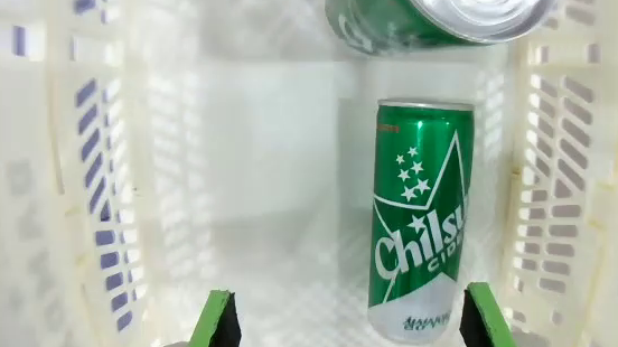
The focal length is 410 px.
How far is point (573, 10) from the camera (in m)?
0.177
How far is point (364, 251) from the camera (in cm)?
24.9
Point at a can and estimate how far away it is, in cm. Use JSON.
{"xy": [424, 136], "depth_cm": 17.5}
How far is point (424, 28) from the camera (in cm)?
10.0
